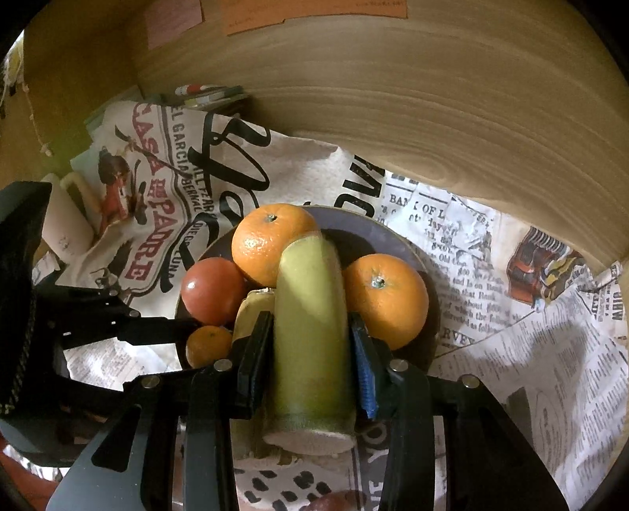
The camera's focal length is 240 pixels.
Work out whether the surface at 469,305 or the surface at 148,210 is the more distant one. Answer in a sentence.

The surface at 148,210 is further away.

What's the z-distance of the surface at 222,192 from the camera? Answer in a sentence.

The depth is 0.237 metres.

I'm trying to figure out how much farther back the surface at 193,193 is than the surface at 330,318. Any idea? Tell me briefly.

Something like 0.136 metres.

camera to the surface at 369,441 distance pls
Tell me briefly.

About 0.115 metres from the camera.

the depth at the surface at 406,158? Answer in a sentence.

The camera is 0.220 metres from the surface at 406,158.

